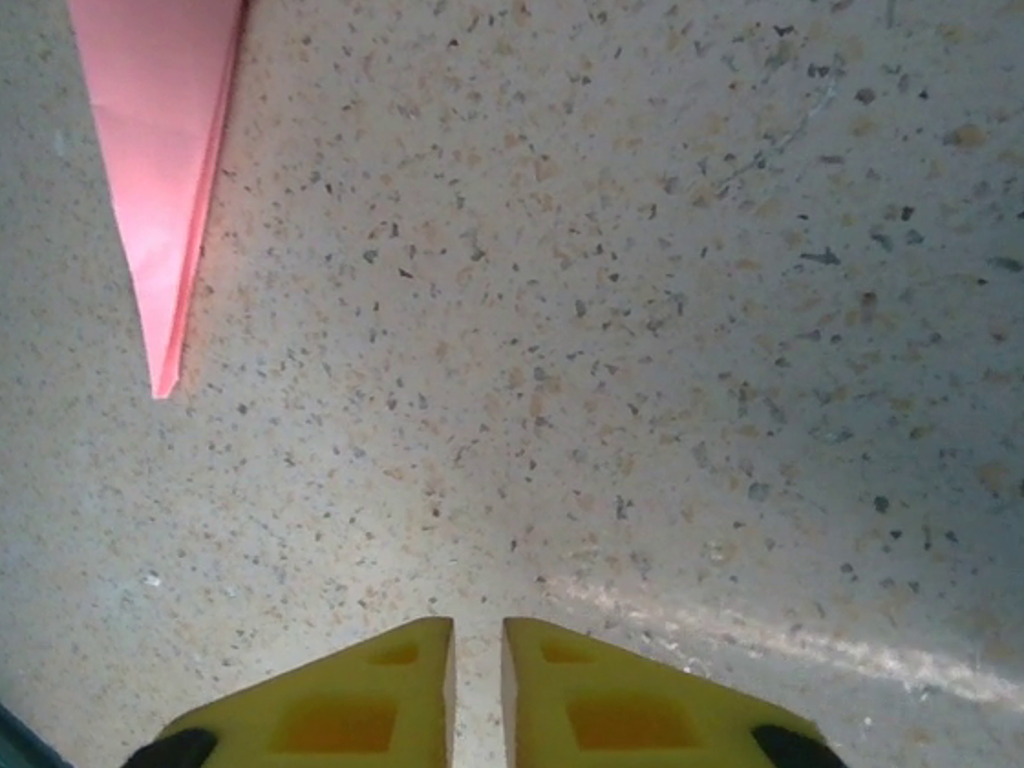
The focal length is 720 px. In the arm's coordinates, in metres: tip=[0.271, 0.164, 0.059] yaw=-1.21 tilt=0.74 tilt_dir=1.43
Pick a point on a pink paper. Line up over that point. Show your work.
Pink paper: at (154, 4)
Spot straight below the gripper: (649, 546)
Offset right in the image ≈ -0.151 m
Offset up in the image ≈ 0.132 m
Image right, in the arm's axes = (cos(yaw), sin(yaw)) = (cos(-1.21), sin(-1.21)) = (0.353, -0.936)
Image up, in the arm's axes = (-sin(yaw), cos(yaw)) = (0.936, 0.353)
Move = offset right * image right + offset up * image up = -0.151 * (0.353, -0.936) + 0.132 * (0.936, 0.353) = (0.070, 0.188) m
Goal = tip + move = (0.271, 0.164) + (0.070, 0.188) = (0.341, 0.352) m
Length of the move = sqrt(0.070^2 + 0.188^2) = 0.201 m
Already lined up (within 0.02 m)? 0.201 >= 0.02, so no
